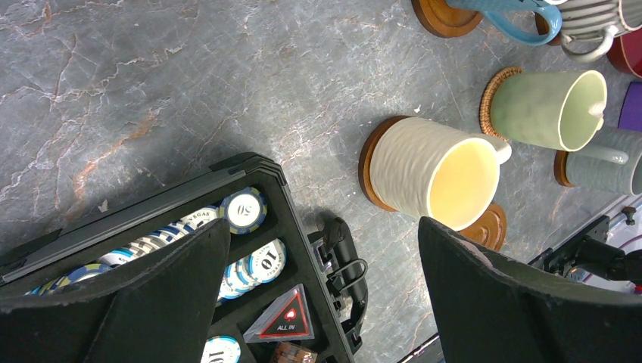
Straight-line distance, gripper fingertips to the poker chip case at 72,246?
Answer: Around 17.1 centimetres, I'd say.
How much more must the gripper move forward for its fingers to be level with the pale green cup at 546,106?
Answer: 20.0 centimetres or so.
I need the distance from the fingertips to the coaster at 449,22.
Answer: The gap is 30.0 centimetres.
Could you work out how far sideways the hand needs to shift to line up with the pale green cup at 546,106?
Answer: Roughly 23.8 centimetres to the right.
